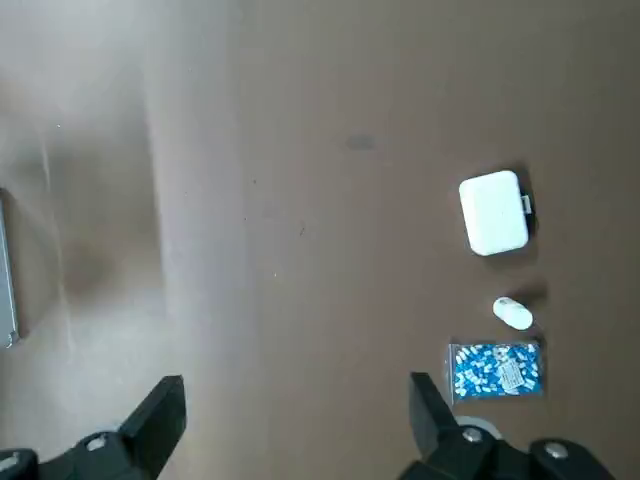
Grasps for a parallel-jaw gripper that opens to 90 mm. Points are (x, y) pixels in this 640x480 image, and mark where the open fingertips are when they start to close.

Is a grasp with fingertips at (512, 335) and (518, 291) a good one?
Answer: Yes

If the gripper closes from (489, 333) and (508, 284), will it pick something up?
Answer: No

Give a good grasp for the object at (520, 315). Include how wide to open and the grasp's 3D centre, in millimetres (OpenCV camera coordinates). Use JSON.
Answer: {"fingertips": [[501, 327], [522, 297]], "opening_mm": 52, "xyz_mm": [267, 100, 540]}

